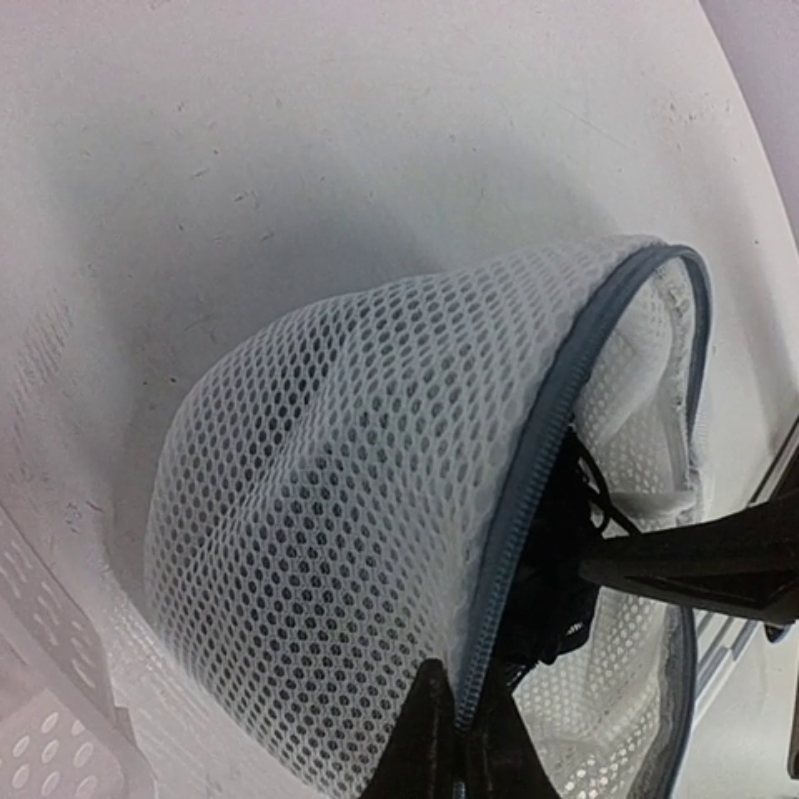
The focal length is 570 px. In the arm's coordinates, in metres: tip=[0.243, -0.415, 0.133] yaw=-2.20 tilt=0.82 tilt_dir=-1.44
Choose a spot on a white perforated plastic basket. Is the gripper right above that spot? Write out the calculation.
White perforated plastic basket: at (37, 728)
Going straight down, the gripper lands at: (255, 560)
Gap right in the image ≈ -0.089 m
Gap up in the image ≈ -0.060 m
Image right, in the arm's axes = (cos(yaw), sin(yaw)) = (cos(-2.20), sin(-2.20)) = (-0.589, -0.808)
Image up, in the arm's axes = (-sin(yaw), cos(yaw)) = (0.808, -0.589)
Move = gap right × image right + gap up × image up = -0.089 × (-0.589, -0.808) + (-0.060) × (0.808, -0.589) = (0.004, 0.107) m
Goal = tip + move = (0.243, -0.415) + (0.004, 0.107) = (0.247, -0.308) m
Length of the move = √(0.004² + 0.107²) = 0.107 m
Lined up (within 0.02 m)? 0.107 ≥ 0.02, so no
